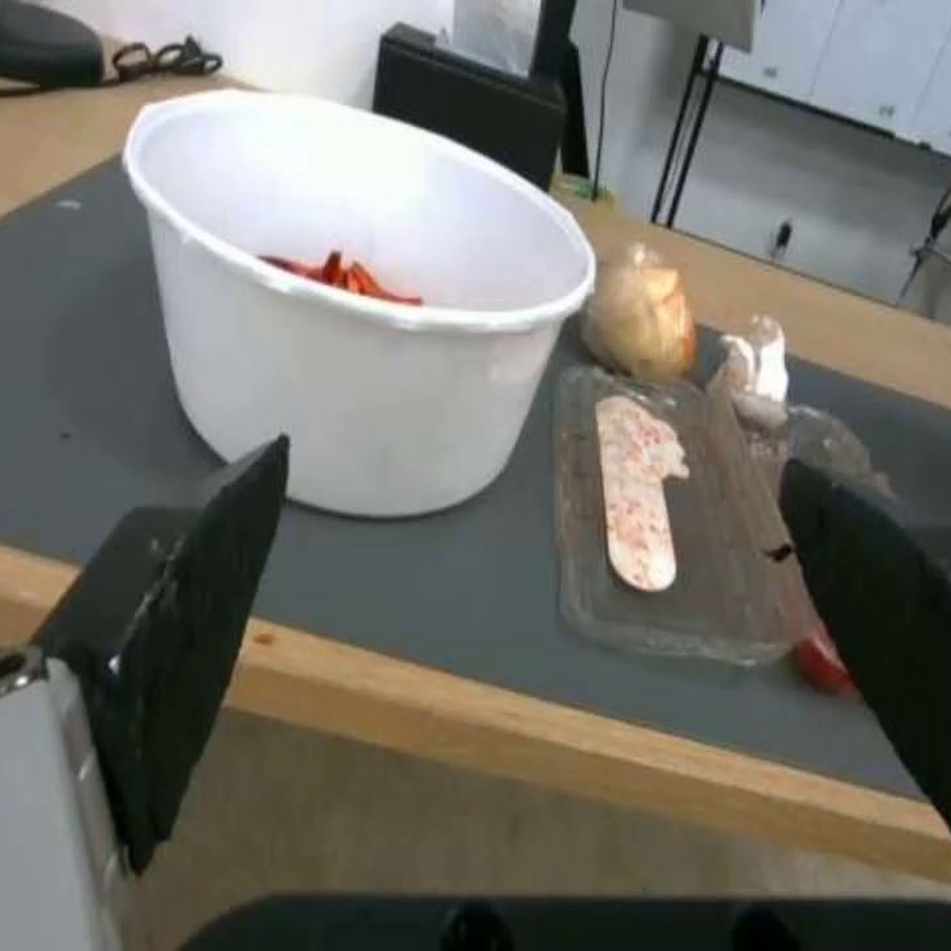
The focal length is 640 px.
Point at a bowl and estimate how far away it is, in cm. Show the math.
Location: (402, 400)
Edges: (147, 211), (531, 397)
Span in pixels = sqrt((531 - 147)^2 + (397 - 211)^2) = 427 px
True span: about 17.2 cm
Distance from the camera = focal length * true span / span in pixels = 640 * 17.2 / 427 = 25.8 cm
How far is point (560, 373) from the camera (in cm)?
45.0
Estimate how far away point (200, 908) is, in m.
0.883
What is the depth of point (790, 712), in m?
0.290
